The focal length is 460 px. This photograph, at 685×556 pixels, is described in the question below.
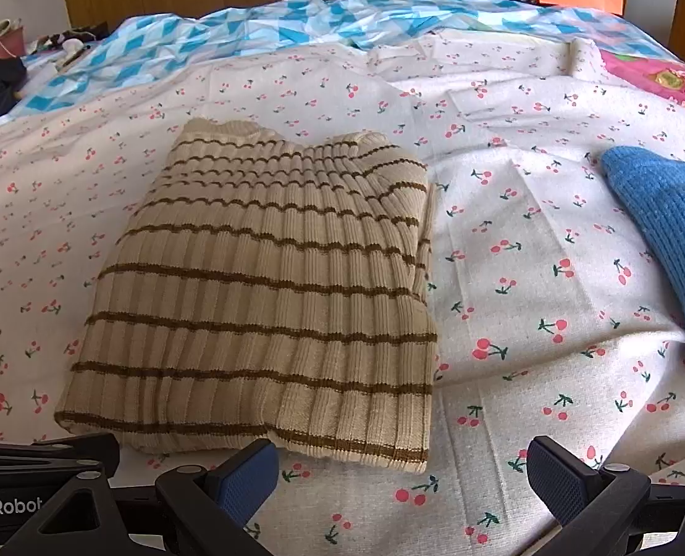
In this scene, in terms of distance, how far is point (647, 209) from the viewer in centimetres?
26.6

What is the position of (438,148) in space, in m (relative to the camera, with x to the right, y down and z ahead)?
(0.078, -0.111, 0.375)

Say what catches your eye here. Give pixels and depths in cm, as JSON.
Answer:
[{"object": "blue-and-white quilt", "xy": [255, 34], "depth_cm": 72.6}]

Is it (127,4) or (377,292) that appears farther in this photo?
(127,4)

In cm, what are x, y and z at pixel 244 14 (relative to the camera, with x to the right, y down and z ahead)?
(-26.1, -66.2, 100.5)

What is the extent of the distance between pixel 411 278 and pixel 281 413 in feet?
0.31

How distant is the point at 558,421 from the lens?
0.584ft

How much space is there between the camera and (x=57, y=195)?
0.43 metres

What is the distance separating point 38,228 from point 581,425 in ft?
1.53

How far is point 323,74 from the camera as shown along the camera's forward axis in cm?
48.4

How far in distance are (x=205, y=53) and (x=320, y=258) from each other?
0.64 meters

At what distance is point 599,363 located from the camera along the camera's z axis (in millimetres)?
190

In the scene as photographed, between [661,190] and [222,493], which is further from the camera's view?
[661,190]

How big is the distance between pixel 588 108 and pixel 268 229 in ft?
1.24

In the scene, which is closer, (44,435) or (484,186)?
(44,435)

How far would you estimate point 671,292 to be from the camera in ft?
0.79

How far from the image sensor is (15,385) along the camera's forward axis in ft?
0.81

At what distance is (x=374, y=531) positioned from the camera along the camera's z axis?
0.16m
